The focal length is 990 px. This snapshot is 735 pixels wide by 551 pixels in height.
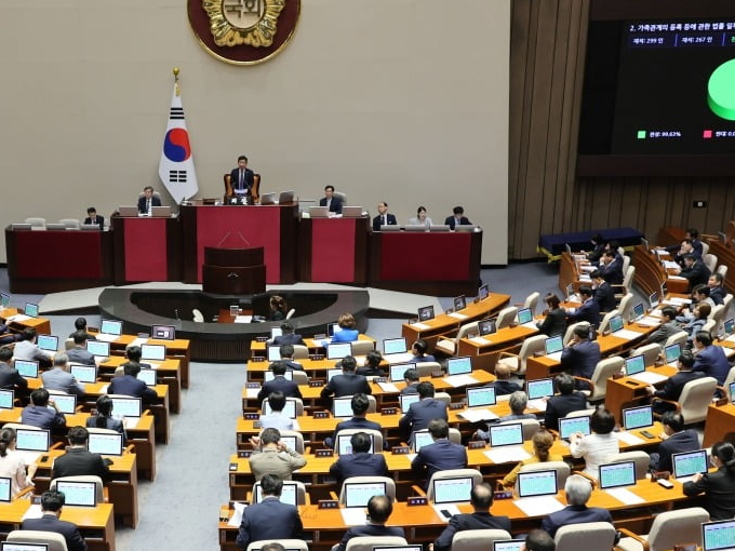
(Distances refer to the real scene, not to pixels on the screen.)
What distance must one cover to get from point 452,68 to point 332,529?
13.1 meters

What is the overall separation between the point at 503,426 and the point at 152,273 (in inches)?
388

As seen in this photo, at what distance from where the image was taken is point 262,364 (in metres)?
12.0

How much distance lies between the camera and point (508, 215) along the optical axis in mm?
20299

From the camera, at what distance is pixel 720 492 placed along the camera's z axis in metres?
7.82

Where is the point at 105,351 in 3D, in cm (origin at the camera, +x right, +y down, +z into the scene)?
(-332, 96, 1227)

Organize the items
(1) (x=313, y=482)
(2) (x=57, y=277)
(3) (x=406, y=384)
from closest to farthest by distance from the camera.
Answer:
(1) (x=313, y=482), (3) (x=406, y=384), (2) (x=57, y=277)

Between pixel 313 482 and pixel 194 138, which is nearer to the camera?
pixel 313 482

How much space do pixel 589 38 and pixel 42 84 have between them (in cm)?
1031

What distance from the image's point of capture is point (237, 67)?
61.9ft

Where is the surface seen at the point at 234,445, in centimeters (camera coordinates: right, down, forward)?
(-150, 192, 1099)

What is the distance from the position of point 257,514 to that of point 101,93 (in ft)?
44.4

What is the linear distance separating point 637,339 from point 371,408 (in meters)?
4.44

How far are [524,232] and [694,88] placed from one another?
406cm

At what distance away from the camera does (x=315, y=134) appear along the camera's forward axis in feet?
62.9

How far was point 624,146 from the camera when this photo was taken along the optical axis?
19608 mm

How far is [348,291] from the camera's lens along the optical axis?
16.9 meters

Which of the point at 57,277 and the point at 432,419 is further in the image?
the point at 57,277

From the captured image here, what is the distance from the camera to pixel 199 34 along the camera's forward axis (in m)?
18.6

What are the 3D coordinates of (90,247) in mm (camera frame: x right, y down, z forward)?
(-4946, -501, 17331)

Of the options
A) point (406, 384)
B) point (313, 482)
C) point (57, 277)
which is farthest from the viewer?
point (57, 277)

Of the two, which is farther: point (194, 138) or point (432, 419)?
point (194, 138)

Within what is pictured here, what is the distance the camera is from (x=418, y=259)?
17671 millimetres
